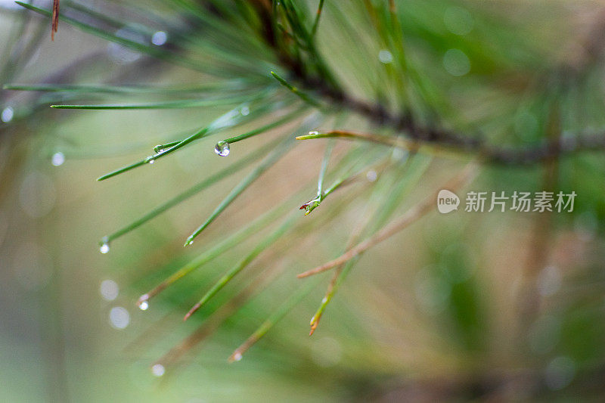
Tell me the distance from the viewpoint to the thin stem seen at column 169, row 104. (Unit: cm) Number only.
22.9
